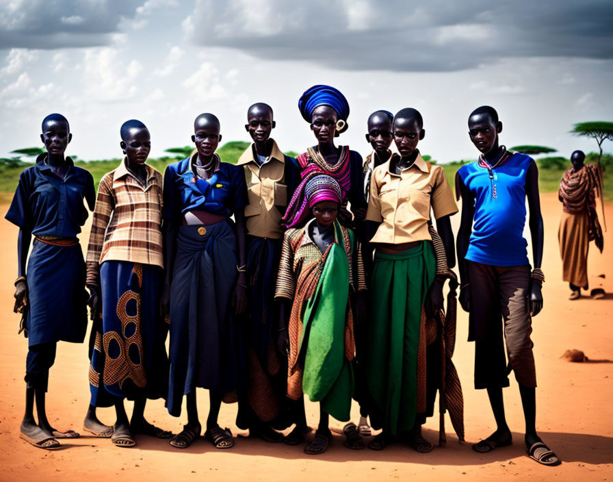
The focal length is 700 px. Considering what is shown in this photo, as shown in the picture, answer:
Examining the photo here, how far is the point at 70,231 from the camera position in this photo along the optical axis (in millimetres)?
5594

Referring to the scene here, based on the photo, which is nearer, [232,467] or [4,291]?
[232,467]

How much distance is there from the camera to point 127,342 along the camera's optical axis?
5426 millimetres

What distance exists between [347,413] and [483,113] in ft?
8.29

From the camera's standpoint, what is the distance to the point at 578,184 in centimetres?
1341

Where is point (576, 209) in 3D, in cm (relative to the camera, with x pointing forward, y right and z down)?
(1348, 518, -60)

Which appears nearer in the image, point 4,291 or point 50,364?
point 50,364

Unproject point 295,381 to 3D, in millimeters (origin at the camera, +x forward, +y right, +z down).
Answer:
(5355, -86, 1067)

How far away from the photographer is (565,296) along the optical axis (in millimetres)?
13781

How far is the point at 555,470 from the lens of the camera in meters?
5.21

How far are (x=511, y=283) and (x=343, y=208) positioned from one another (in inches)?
56.1

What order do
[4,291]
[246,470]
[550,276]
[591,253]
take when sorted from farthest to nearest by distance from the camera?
1. [591,253]
2. [550,276]
3. [4,291]
4. [246,470]

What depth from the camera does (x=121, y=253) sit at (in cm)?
536

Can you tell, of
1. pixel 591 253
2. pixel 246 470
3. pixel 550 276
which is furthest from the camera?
pixel 591 253

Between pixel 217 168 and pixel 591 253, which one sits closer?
pixel 217 168

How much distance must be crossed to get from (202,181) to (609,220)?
78.5ft

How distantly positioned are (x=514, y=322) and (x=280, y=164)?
2208mm

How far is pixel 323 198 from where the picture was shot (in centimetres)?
521

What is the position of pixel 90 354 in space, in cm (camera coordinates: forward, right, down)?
(584, -180, 95)

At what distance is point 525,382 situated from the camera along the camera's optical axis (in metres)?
5.40

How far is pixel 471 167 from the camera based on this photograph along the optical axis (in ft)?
18.5

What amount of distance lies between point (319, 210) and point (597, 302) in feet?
31.3

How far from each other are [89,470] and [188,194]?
2.15 m
